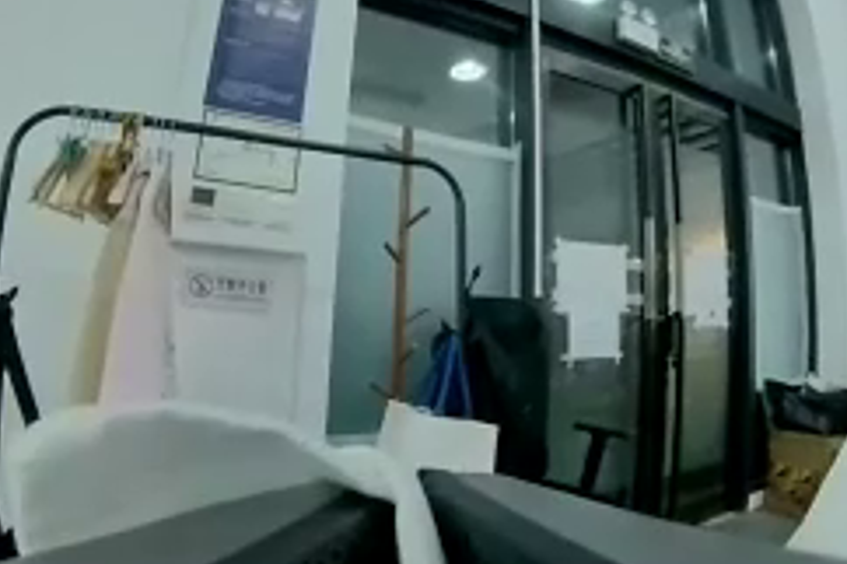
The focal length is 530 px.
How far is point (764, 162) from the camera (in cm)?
344.4
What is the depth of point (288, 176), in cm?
155.1
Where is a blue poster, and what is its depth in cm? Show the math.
Location: (260, 54)
Edges: (214, 42), (311, 60)
Size in pixels = sqrt((311 - 214)**2 + (60 - 42)**2) = 99 px
True size ~ 30.2 cm
Depth = focal length * true size / size in pixels = 530 * 30.2 / 99 = 161.7 cm
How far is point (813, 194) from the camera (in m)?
3.414
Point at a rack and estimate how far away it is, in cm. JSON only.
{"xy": [50, 113], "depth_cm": 98.8}
